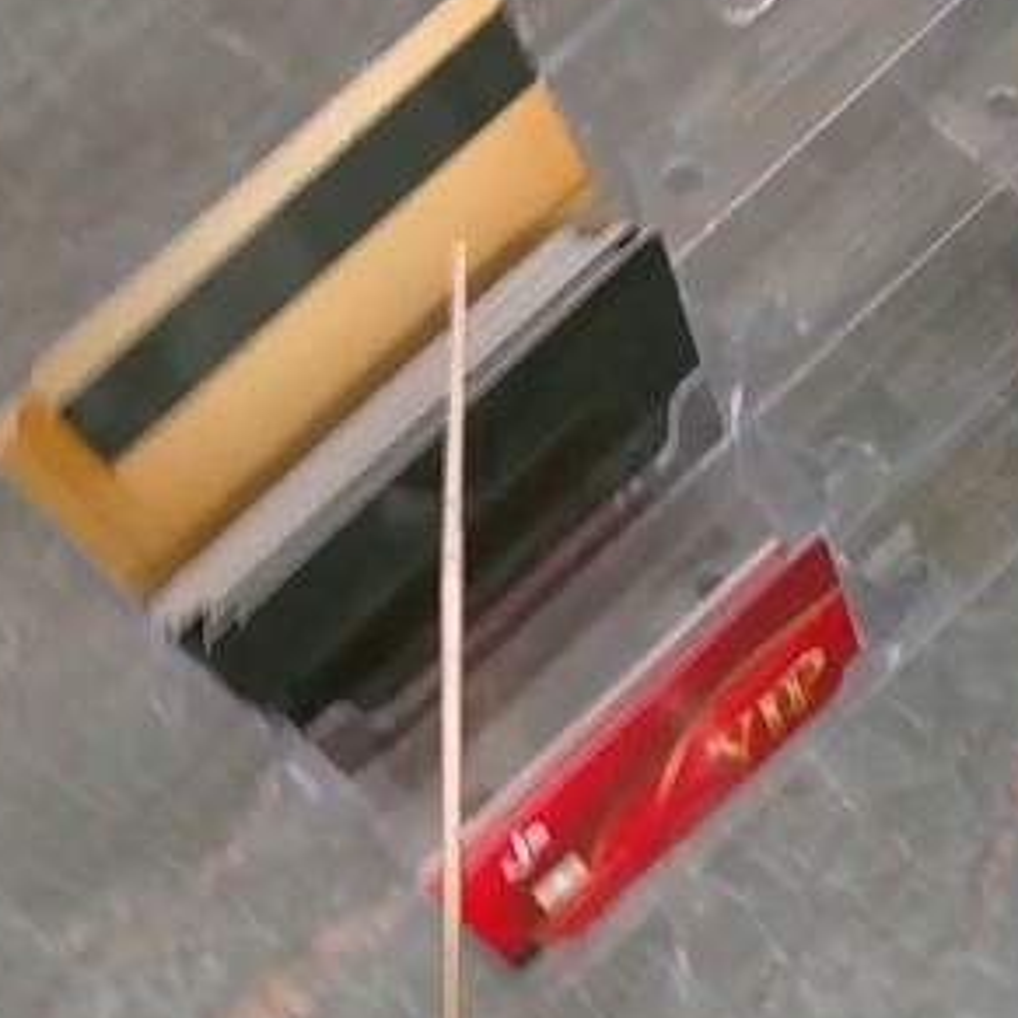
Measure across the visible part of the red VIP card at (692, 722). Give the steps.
Actual size ~ 9.2 cm
Endpoints: (474, 929), (837, 585)
Apparent size = sqrt((837 - 474)**2 + (929 - 585)**2) = 500 px
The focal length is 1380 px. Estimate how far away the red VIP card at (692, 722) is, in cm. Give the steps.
Distance from the camera = focal length * actual size / apparent size = 1380 * 9.2 / 500 = 25.4 cm
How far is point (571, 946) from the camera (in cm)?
27.9
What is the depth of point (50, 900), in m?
0.29
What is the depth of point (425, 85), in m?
0.19
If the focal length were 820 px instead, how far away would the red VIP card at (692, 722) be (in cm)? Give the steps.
Distance from the camera = focal length * actual size / apparent size = 820 * 9.2 / 500 = 15.1 cm
